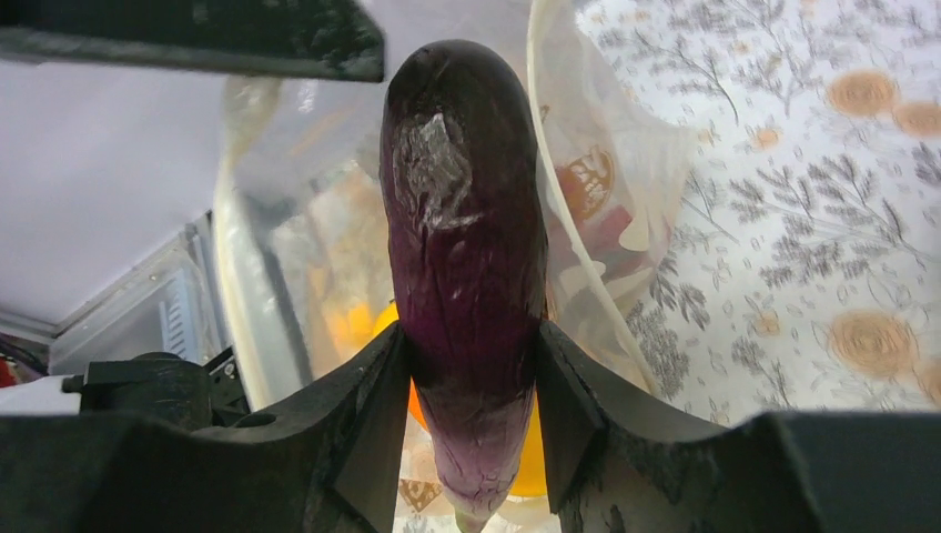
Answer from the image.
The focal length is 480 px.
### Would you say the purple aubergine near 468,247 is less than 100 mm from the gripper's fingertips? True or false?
true

